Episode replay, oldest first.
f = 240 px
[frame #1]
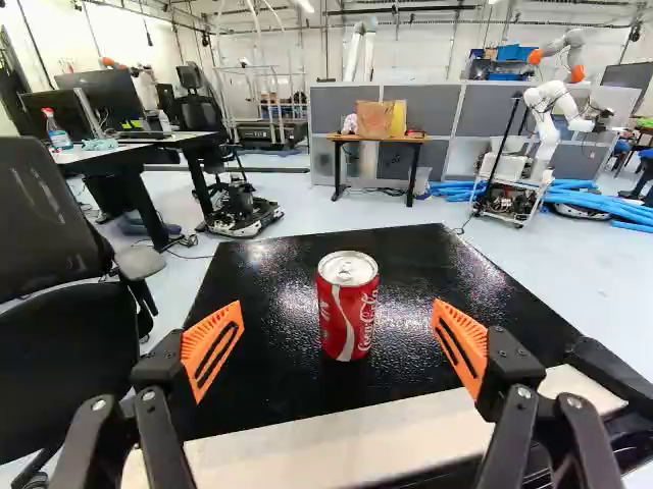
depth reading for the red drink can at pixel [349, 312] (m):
0.21
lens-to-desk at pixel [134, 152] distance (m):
1.47
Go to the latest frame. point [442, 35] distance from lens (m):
5.65
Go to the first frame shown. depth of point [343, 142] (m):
2.53
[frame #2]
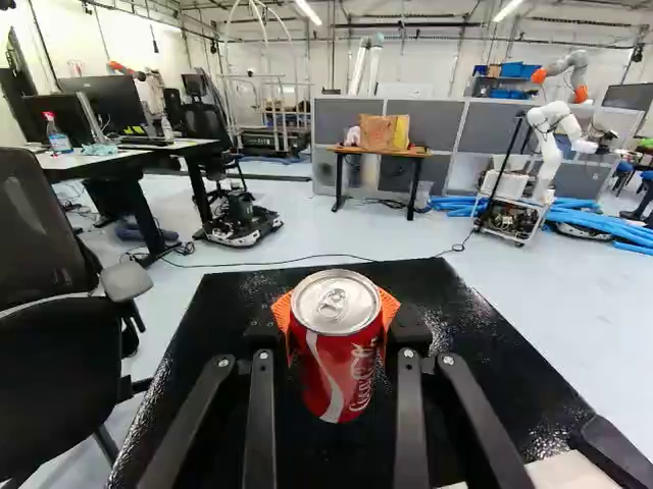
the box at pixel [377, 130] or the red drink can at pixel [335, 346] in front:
red drink can
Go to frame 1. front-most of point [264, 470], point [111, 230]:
point [264, 470]
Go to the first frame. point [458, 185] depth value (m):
2.96
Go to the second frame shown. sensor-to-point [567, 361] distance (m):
1.24
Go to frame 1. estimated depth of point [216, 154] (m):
2.64
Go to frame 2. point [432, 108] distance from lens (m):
2.60
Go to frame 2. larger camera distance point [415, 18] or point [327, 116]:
point [415, 18]
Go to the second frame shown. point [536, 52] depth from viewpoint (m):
6.15
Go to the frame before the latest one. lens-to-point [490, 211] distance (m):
2.43
